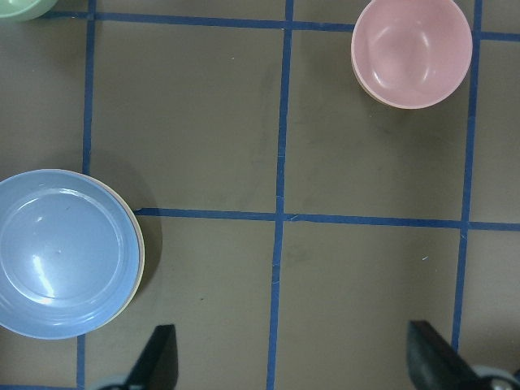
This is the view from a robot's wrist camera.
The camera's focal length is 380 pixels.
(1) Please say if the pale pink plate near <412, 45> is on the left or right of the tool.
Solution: right
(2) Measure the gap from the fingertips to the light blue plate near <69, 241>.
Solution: about 40.0 centimetres
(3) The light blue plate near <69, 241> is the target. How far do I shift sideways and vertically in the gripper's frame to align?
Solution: left 25.3 centimetres, then down 3.5 centimetres
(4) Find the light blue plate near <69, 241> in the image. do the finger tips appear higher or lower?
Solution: lower
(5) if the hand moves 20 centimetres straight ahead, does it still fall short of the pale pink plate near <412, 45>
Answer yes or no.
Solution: yes
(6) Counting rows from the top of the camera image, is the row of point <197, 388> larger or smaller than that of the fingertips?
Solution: larger
